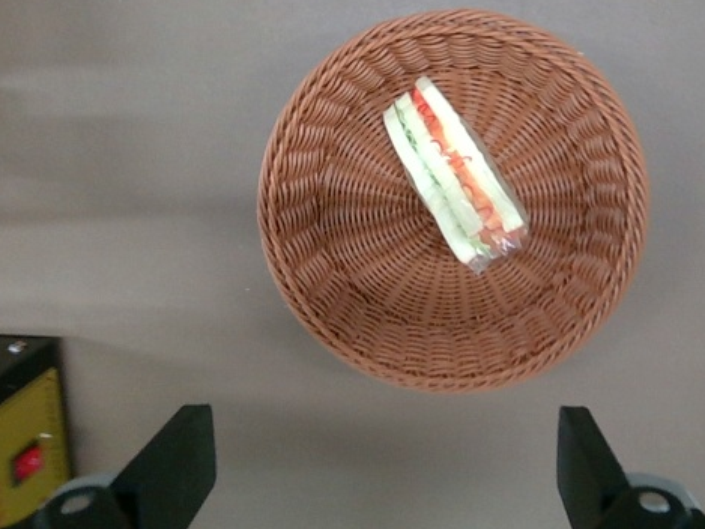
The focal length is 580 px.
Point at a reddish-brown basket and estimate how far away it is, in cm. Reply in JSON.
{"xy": [400, 265], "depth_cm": 49.2}
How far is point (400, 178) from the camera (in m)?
0.470
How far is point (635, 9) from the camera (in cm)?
46.1
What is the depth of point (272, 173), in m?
0.432
